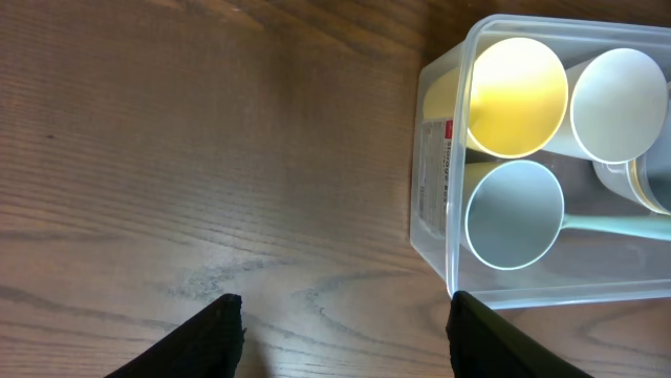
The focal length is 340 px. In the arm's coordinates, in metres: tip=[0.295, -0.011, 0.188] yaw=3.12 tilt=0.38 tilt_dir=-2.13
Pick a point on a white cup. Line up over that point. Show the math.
White cup: at (619, 93)
Where the gripper would land: (289, 199)
Gap right in the picture ≈ 0.225 m
Gap up in the picture ≈ 0.085 m
Picture right, in the arm's axes = (cos(yaw), sin(yaw)) = (cos(3.12), sin(3.12)) = (-1.000, 0.022)
Picture up, in the arm's axes = (-sin(yaw), cos(yaw)) = (-0.022, -1.000)
Move = gap right * picture right + gap up * picture up = 0.225 * (-1.000, 0.022) + 0.085 * (-0.022, -1.000) = (-0.227, -0.080) m
Target = tip + move = (0.295, -0.011) + (-0.227, -0.080) = (0.068, -0.091) m
Distance to move = sqrt((-0.227)^2 + (-0.080)^2) = 0.241 m
Already lined up (within 0.02 m)? 0.241 >= 0.02, so no
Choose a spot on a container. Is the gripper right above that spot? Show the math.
Container: at (600, 267)
Where the gripper would land: (289, 199)
Gap right in the picture ≈ 0.334 m
Gap up in the picture ≈ -0.081 m
Picture right, in the arm's axes = (cos(yaw), sin(yaw)) = (cos(3.12), sin(3.12)) = (-1.000, 0.022)
Picture up, in the arm's axes = (-sin(yaw), cos(yaw)) = (-0.022, -1.000)
Move = gap right * picture right + gap up * picture up = 0.334 * (-1.000, 0.022) + (-0.081) * (-0.022, -1.000) = (-0.332, 0.088) m
Target = tip + move = (0.295, -0.011) + (-0.332, 0.088) = (-0.037, 0.077) m
Distance to move = sqrt((-0.332)^2 + 0.088^2) = 0.343 m
Lined up (within 0.02 m)? 0.343 >= 0.02, so no
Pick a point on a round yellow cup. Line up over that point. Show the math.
Round yellow cup: at (520, 85)
Where the gripper would land: (289, 199)
Gap right in the picture ≈ 0.166 m
Gap up in the picture ≈ 0.092 m
Picture right, in the arm's axes = (cos(yaw), sin(yaw)) = (cos(3.12), sin(3.12)) = (-1.000, 0.022)
Picture up, in the arm's axes = (-sin(yaw), cos(yaw)) = (-0.022, -1.000)
Move = gap right * picture right + gap up * picture up = 0.166 * (-1.000, 0.022) + 0.092 * (-0.022, -1.000) = (-0.168, -0.088) m
Target = tip + move = (0.295, -0.011) + (-0.168, -0.088) = (0.127, -0.099) m
Distance to move = sqrt((-0.168)^2 + (-0.088)^2) = 0.190 m
Already lined up (within 0.02 m)? 0.190 >= 0.02, so no
